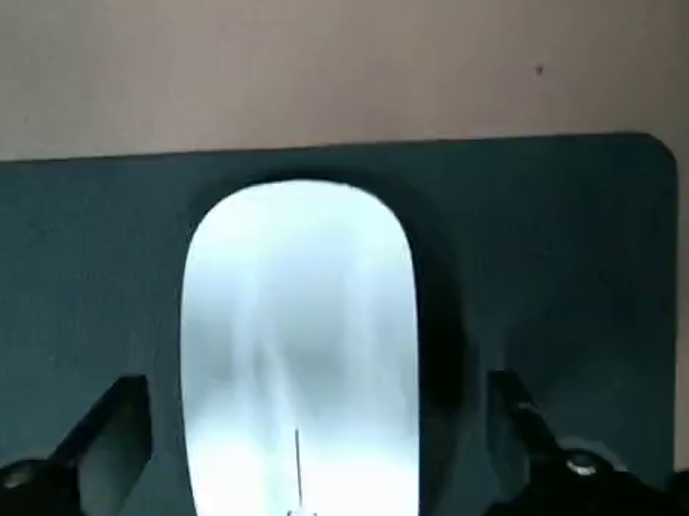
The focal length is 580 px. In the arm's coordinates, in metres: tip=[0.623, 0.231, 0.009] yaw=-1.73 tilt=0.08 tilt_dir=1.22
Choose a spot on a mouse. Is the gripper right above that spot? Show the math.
Mouse: pixel (298, 323)
Where the gripper would land: (323, 378)
Offset right in the image ≈ -0.003 m
Offset up in the image ≈ 0.021 m
Image right, in the arm's axes = (cos(yaw), sin(yaw)) = (cos(-1.73), sin(-1.73)) = (-0.159, -0.987)
Image up, in the arm's axes = (-sin(yaw), cos(yaw)) = (0.987, -0.159)
Move = offset right × image right + offset up × image up = -0.003 × (-0.159, -0.987) + 0.021 × (0.987, -0.159) = (0.021, 0.000) m
New position = tip + move = (0.623, 0.231) + (0.021, 0.000) = (0.644, 0.231) m
Distance to move = √(0.021² + 0.000²) = 0.021 m
Lined up (within 0.02 m)? 0.021 ≥ 0.02, so no
